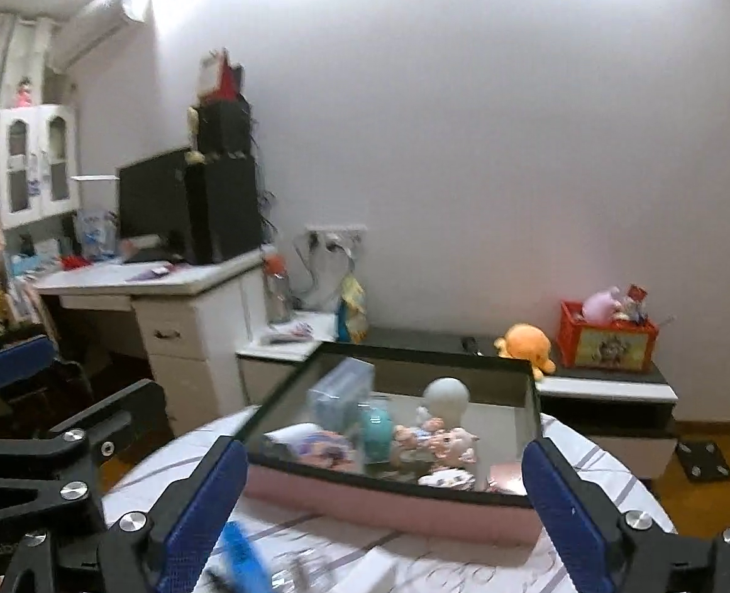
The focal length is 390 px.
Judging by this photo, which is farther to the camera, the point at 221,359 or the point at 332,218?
the point at 332,218

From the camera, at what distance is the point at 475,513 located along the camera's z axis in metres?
0.249

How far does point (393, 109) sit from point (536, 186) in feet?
1.823

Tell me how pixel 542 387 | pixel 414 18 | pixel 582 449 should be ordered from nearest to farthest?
pixel 582 449, pixel 542 387, pixel 414 18

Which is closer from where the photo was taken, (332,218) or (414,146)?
(414,146)

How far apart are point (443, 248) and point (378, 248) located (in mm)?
240

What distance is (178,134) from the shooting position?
154.2 cm

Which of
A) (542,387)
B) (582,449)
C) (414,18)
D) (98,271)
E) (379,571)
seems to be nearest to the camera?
(379,571)

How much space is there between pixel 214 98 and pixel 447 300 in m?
1.114

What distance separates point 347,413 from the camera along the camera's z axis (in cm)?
39.1

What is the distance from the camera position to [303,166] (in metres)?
1.416

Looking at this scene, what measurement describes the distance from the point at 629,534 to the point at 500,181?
131.7 centimetres

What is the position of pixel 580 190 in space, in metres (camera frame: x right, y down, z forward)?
(0.726, -0.382, 1.150)

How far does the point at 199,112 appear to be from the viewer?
45.32 inches

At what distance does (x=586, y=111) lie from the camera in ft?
3.477

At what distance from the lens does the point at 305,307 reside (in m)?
1.569

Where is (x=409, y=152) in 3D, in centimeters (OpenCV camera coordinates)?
(14.9, -50.7, 129.3)

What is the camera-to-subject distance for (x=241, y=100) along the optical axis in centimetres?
125.9

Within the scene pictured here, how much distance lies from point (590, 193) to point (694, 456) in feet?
3.773

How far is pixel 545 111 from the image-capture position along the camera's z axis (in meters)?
1.108

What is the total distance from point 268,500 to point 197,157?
1.179 meters

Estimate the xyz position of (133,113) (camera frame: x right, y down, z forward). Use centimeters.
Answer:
(-119.4, -98.1, 158.7)

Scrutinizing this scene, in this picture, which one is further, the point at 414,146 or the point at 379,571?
the point at 414,146
